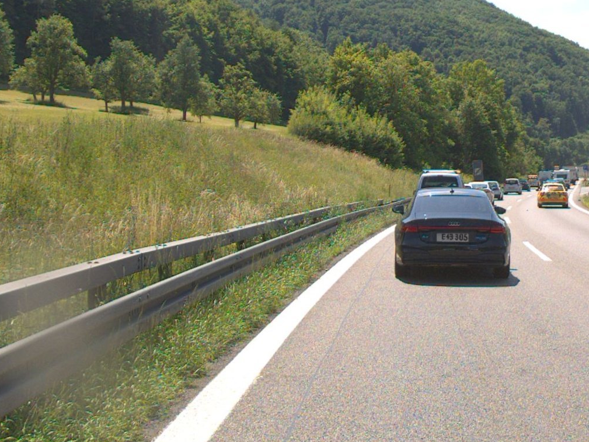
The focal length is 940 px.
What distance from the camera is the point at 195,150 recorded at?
3332cm

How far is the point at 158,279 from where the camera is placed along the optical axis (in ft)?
27.5

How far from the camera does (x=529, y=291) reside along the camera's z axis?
13.3m

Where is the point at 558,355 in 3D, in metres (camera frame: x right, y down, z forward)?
(2.35, 1.16, 8.29)

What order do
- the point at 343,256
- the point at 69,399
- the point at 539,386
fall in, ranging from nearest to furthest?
the point at 69,399 < the point at 539,386 < the point at 343,256

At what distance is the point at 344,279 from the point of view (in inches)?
592

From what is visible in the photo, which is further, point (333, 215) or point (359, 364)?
point (333, 215)

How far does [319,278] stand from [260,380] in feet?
24.7

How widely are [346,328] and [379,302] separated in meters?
2.15

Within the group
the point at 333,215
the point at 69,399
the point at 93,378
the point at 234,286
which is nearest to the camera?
the point at 69,399

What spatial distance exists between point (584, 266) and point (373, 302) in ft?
21.5

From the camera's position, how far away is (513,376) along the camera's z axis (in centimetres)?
745

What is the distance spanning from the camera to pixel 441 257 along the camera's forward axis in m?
14.0

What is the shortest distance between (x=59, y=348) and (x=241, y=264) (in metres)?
6.04

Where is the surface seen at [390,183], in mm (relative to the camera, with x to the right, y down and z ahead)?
(6962, -2623, 68379)

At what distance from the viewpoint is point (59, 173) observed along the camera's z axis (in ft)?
69.2

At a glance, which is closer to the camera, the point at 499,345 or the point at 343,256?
the point at 499,345

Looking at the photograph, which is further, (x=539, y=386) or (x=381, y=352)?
(x=381, y=352)

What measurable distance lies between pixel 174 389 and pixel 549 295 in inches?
290

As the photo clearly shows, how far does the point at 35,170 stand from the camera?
20283mm

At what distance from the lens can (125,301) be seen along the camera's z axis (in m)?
7.70

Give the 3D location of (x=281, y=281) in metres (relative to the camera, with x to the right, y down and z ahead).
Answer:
(-0.15, 0.70, 11.59)

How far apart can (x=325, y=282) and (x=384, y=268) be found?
2.49 m
